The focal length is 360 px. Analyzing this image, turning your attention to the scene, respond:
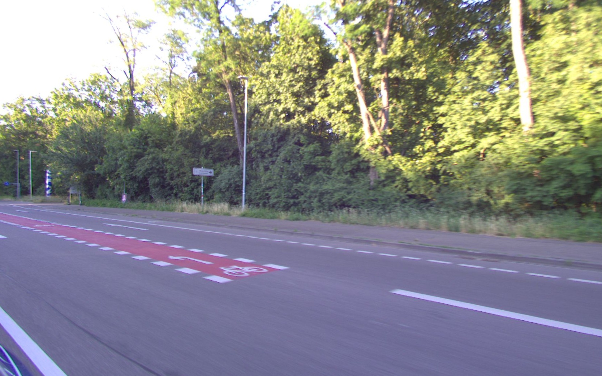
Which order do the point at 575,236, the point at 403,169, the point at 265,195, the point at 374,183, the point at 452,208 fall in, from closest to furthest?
the point at 575,236 < the point at 452,208 < the point at 403,169 < the point at 374,183 < the point at 265,195

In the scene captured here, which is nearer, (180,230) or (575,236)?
(575,236)

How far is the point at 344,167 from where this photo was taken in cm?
1918

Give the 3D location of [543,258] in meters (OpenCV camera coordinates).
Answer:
(5.90, 1.68, 8.84)

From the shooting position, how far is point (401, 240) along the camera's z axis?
39.5ft

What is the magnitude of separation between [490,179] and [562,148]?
2.84 metres

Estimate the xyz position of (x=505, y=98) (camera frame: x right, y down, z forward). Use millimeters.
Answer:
(9114, -3865, 16074)

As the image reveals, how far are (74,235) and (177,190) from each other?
19291 millimetres

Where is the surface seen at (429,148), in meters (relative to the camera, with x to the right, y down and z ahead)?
(6.93, -2.07, 19.51)

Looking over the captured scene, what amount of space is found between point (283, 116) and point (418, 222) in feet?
39.6

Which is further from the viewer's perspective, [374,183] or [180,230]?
[374,183]

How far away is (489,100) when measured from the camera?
16973mm

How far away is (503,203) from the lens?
14370 millimetres

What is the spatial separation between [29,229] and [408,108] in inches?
737

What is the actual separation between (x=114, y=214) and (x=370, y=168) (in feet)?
66.5

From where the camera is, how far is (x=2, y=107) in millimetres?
67754

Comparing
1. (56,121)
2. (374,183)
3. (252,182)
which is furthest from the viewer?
(56,121)

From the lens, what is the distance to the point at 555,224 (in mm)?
12188

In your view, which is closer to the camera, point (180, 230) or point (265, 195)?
point (180, 230)

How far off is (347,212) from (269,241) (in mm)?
6496

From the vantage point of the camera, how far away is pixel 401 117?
64.3 feet

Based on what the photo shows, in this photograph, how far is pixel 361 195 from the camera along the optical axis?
17.9 m

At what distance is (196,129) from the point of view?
3261cm
